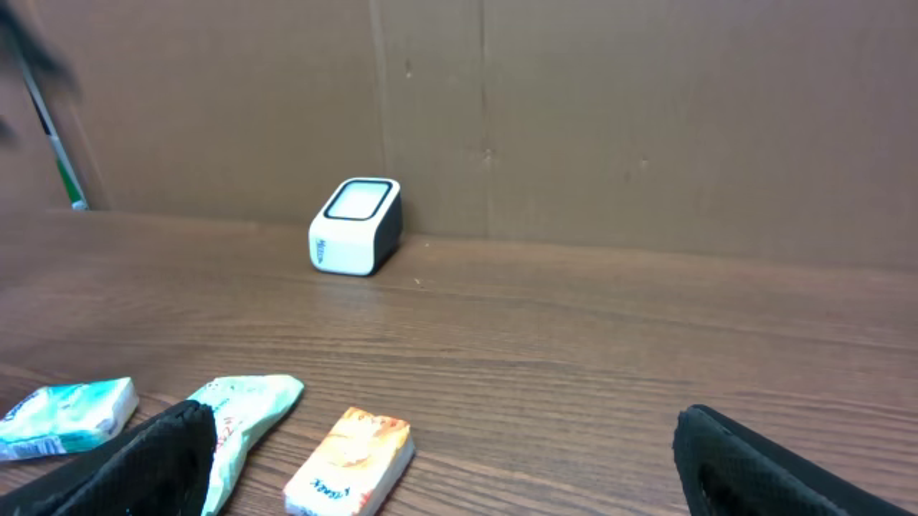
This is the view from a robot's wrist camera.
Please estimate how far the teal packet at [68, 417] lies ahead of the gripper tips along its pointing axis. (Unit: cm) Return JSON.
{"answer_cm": 17.8}
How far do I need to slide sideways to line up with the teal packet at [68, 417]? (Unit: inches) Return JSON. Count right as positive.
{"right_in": -10.9}
